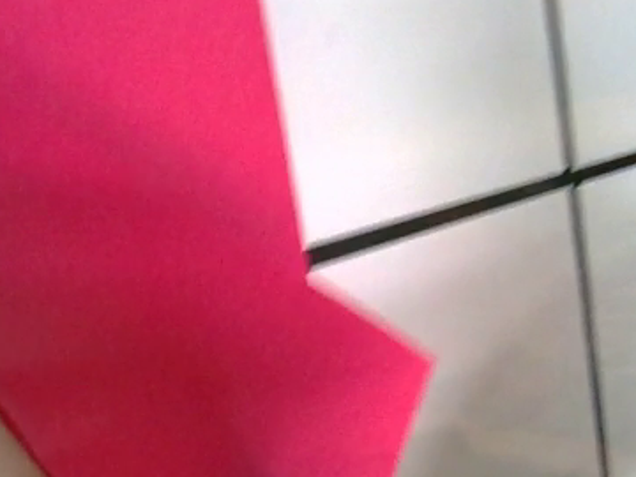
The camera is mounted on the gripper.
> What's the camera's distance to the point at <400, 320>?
13.8 centimetres
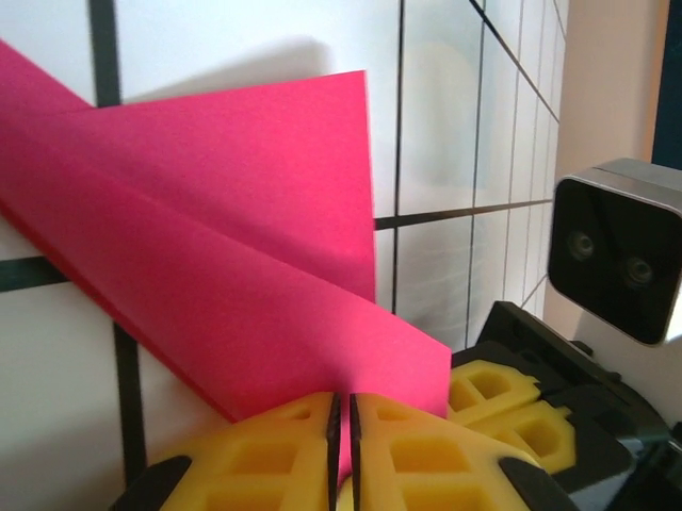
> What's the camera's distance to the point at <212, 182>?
7.4 centimetres
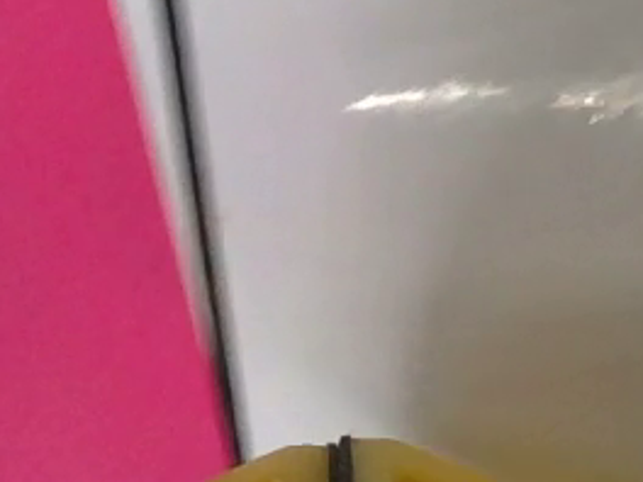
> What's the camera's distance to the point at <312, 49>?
9.9 centimetres
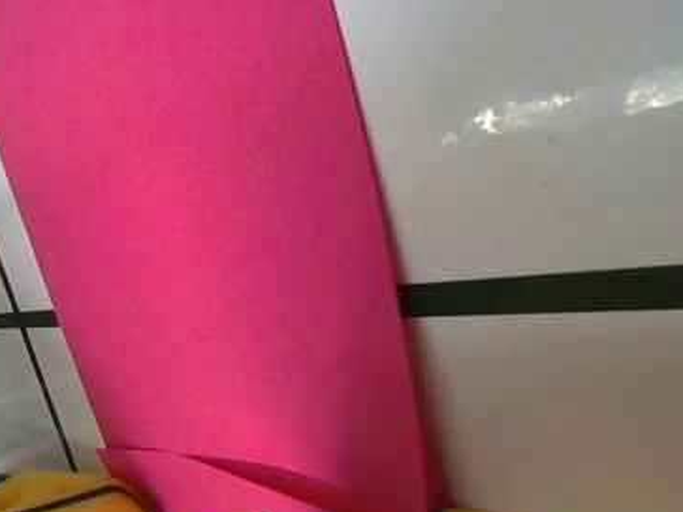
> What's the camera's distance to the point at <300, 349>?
10.0 centimetres
